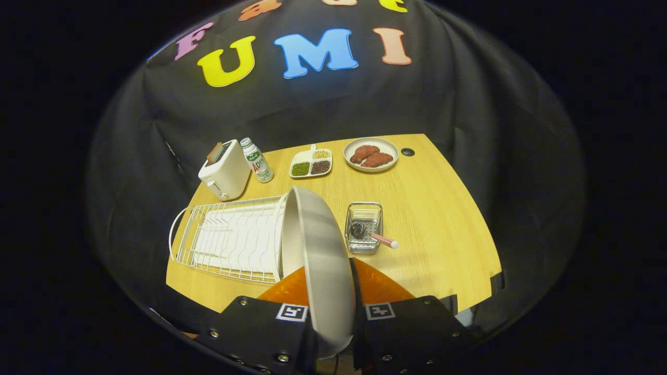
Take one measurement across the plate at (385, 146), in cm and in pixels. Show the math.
True span ~ 20.9 cm
Edge pixels: (343, 154), (398, 154)
Apparent span = 398 - 343 = 55 px
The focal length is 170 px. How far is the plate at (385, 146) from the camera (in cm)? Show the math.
Depth = focal length * true span / apparent span = 170 * 20.9 / 55 = 64.6 cm
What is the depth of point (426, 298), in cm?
6.6
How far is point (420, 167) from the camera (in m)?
0.56
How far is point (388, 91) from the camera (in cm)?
67.6
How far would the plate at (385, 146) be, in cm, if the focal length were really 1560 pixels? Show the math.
Depth = focal length * true span / apparent span = 1560 * 20.9 / 55 = 592.8 cm
